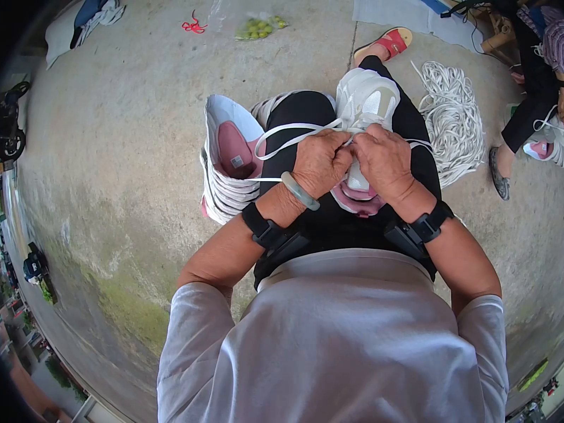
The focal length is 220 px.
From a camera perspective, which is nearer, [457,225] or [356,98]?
[457,225]

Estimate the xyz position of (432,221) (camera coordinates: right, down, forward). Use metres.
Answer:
(0.187, 0.010, 0.224)

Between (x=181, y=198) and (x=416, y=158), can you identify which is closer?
(x=416, y=158)

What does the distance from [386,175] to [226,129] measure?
1.293ft

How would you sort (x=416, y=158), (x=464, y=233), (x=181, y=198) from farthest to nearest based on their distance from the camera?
1. (x=181, y=198)
2. (x=416, y=158)
3. (x=464, y=233)

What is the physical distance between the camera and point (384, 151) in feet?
0.77

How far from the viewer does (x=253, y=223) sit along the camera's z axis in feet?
0.89

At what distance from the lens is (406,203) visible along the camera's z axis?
0.25 meters

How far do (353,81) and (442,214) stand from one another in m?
0.28

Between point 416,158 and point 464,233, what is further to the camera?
point 416,158

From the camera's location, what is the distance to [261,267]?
365 millimetres

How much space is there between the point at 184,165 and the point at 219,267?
0.68m

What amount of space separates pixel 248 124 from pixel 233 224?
32.3 cm

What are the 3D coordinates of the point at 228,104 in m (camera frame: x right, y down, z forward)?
(-0.133, -0.259, 0.467)

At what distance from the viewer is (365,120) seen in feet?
0.97

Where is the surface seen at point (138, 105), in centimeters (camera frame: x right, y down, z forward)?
(-69.1, -50.4, 76.8)

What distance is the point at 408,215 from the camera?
24.9 centimetres

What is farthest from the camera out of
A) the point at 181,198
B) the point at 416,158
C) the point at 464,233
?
the point at 181,198

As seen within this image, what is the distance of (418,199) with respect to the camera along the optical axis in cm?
23.8

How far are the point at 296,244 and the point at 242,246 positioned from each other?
81 mm

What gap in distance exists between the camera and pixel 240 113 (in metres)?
0.49

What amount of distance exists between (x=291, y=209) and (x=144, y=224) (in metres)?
0.96

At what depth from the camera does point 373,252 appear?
282mm
